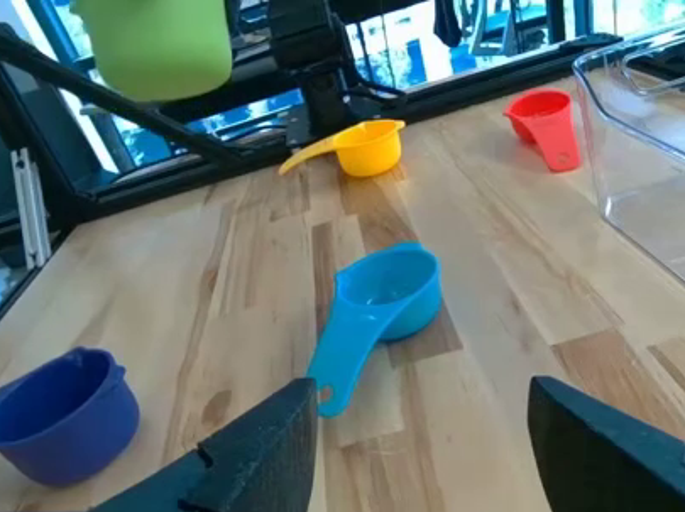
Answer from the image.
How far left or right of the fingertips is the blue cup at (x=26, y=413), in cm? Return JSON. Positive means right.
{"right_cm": -22.2}

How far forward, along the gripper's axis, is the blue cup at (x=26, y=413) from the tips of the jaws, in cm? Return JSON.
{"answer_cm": 18.8}

